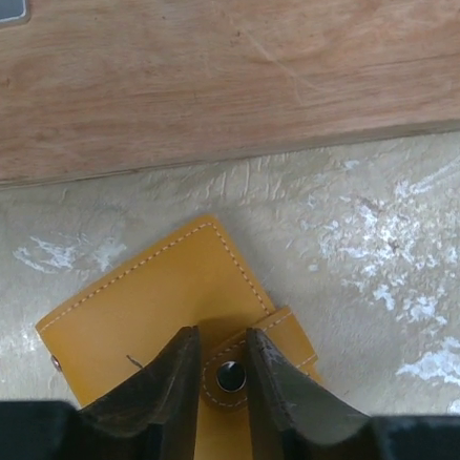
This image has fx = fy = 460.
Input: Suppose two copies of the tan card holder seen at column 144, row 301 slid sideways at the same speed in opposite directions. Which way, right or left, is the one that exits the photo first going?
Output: left
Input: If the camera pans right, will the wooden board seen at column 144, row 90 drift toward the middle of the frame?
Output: no
